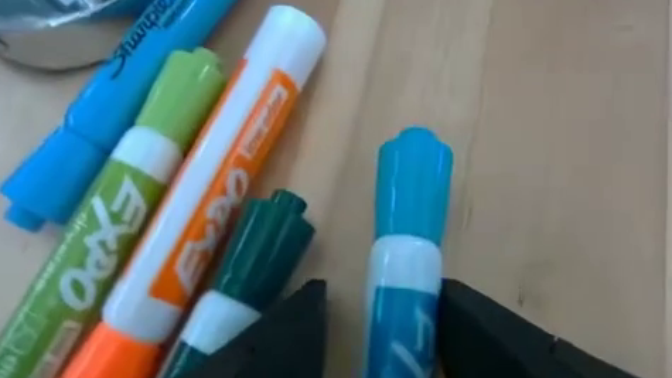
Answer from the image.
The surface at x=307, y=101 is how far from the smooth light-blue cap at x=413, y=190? 1.5 inches
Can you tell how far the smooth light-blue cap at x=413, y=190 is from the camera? 3.4 inches
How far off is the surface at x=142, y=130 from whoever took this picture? 3.8 inches
